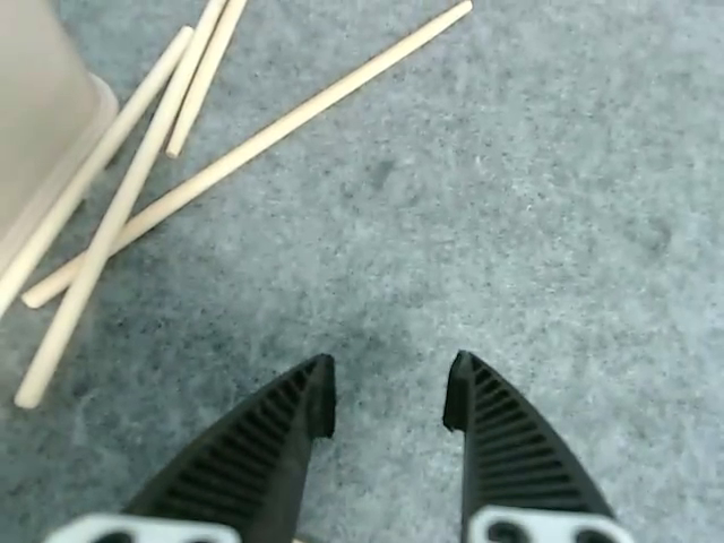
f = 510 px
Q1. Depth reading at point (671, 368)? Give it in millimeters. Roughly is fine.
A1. 158

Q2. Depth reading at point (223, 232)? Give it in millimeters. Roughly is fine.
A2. 162

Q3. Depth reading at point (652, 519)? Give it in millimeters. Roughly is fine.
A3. 141

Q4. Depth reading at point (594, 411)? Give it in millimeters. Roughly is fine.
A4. 151

